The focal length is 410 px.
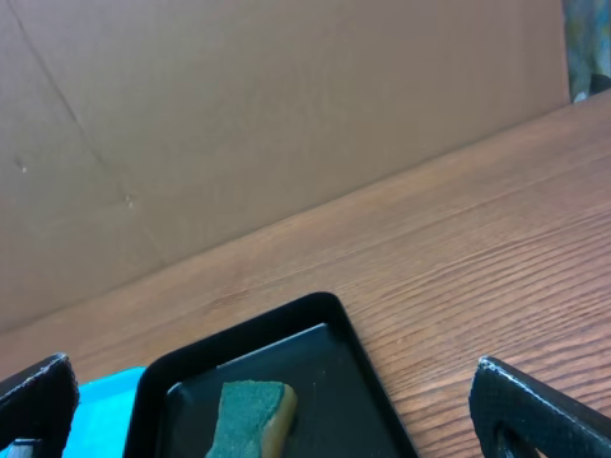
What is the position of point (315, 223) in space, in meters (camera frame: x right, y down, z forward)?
(0.012, -0.008, 0.591)

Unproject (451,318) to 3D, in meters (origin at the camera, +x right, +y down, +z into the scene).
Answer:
(0.118, 0.073, 0.347)

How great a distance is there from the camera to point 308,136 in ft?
1.954

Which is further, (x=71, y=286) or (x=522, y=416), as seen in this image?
(x=71, y=286)

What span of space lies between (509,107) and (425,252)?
13.06 inches

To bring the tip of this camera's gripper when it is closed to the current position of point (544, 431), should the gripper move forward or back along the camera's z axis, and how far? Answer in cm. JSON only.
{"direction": "back", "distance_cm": 2.0}

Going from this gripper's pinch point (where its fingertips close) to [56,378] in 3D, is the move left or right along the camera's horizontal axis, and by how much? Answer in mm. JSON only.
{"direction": "left", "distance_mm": 45}

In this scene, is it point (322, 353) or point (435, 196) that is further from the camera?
point (435, 196)

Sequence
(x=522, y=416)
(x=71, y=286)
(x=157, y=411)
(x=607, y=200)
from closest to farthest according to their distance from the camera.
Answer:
(x=522, y=416) < (x=157, y=411) < (x=607, y=200) < (x=71, y=286)

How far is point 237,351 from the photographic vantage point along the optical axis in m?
0.376

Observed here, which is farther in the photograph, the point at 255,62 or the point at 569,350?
the point at 255,62

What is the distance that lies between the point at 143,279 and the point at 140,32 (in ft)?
1.164

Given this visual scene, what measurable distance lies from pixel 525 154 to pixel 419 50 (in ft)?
0.644

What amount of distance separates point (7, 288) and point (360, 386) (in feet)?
1.952

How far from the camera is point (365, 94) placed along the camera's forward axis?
587mm

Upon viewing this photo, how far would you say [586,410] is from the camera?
0.236 ft

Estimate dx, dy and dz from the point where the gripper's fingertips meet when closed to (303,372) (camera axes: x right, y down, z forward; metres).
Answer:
(0.006, 0.084, 0.249)

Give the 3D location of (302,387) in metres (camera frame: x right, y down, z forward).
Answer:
(-0.003, 0.126, 0.330)

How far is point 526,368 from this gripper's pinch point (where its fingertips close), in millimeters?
254

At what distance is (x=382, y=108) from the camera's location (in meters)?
0.599

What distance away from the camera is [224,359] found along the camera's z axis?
0.376 m

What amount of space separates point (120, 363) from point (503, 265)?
41.1 cm

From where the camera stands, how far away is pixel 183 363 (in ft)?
1.209

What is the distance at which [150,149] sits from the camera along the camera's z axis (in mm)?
561

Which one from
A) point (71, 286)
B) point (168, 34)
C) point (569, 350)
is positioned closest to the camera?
point (569, 350)

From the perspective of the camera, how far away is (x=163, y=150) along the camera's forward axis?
565 mm

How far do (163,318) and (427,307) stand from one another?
0.319 m
